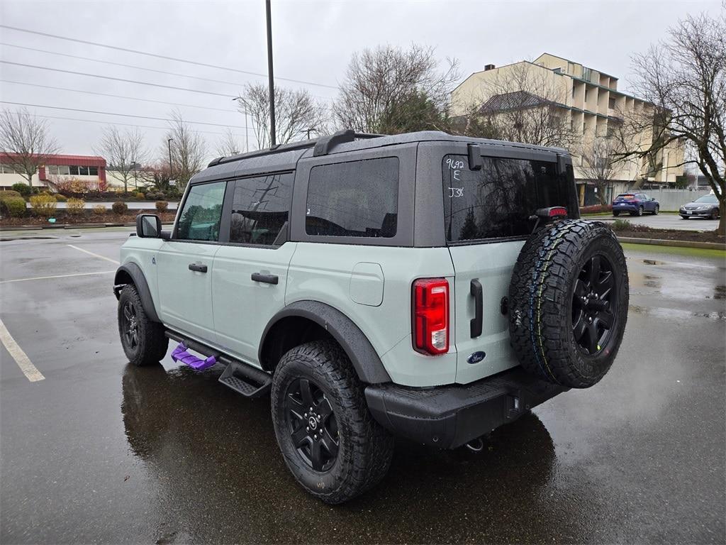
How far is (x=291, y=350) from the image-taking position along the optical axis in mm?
2820

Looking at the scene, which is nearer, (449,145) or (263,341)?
(449,145)

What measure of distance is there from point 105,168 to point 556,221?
251ft

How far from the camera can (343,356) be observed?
8.55 ft

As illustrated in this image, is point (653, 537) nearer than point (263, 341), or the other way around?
point (653, 537)

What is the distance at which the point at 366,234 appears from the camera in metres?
2.53

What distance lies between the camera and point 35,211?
28.7 m

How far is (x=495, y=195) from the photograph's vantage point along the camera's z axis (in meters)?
2.64

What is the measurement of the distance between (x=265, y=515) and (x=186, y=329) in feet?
6.38

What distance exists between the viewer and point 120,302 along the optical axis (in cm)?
500

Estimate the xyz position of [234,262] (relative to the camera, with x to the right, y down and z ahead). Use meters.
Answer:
(-0.90, -0.07, 3.33)

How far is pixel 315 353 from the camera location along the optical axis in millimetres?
2621

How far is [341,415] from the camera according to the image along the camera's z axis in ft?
8.03

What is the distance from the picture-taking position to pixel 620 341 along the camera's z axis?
2.79 m

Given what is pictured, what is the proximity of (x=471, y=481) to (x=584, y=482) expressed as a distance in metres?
0.66

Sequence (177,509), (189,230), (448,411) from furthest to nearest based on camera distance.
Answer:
(189,230) > (177,509) > (448,411)

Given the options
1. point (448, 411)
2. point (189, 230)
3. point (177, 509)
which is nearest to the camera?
point (448, 411)

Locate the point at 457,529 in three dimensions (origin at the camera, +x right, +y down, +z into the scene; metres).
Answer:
(0.49, 1.32, 2.44)

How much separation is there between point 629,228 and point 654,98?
4.73m

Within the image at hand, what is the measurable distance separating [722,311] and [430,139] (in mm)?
6751

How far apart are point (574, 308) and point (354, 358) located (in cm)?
120

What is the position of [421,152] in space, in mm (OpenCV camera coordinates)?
(289, -594, 2354)

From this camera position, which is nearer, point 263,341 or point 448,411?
point 448,411
